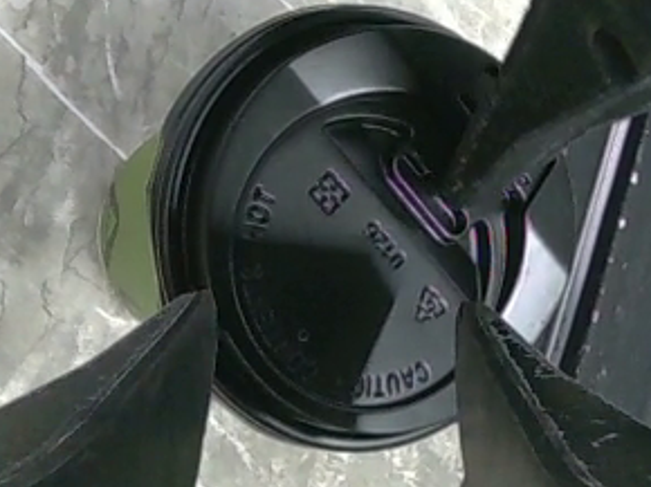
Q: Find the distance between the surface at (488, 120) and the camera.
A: Roughly 0.134 m.
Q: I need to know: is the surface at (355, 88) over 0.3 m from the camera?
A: No
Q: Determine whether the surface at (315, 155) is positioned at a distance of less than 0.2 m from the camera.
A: Yes
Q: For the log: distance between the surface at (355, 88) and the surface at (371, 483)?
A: I get 0.185 m.
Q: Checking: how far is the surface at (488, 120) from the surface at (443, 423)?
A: It comes to 0.069 m.
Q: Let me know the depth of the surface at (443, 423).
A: About 0.175 m from the camera.
